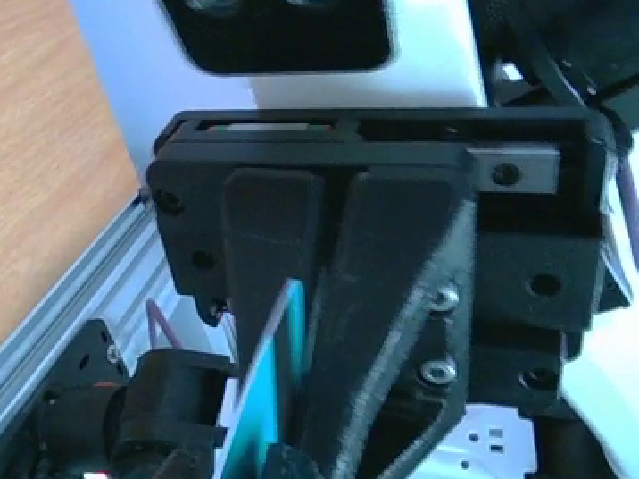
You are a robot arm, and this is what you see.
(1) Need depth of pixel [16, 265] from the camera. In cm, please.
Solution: 49.3 centimeters
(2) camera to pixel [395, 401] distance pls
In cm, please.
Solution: 15.2 centimeters
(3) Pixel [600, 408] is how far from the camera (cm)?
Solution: 34.2 centimeters
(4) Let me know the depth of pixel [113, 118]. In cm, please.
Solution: 64.8 centimeters
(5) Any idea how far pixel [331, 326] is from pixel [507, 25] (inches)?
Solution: 4.6 inches
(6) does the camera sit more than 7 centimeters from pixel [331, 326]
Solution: Yes
